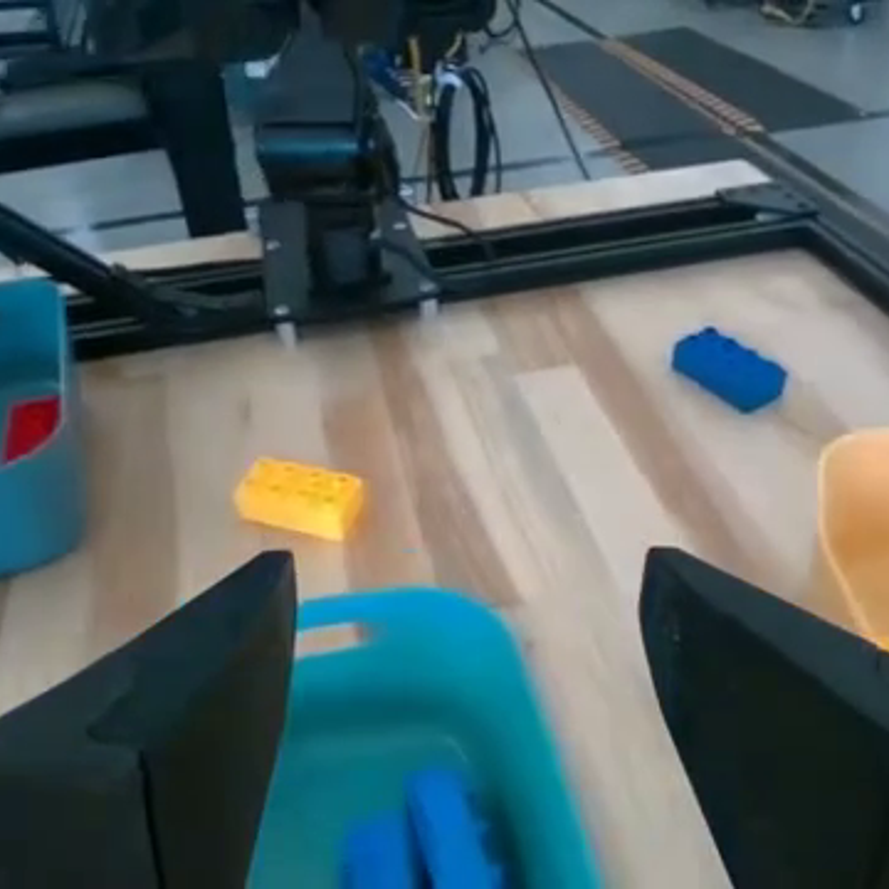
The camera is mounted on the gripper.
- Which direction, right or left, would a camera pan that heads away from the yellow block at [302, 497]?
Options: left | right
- right
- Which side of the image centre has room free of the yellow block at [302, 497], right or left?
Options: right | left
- right
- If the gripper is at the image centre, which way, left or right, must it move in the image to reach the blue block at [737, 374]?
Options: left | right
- right
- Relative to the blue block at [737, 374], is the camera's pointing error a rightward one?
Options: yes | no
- no
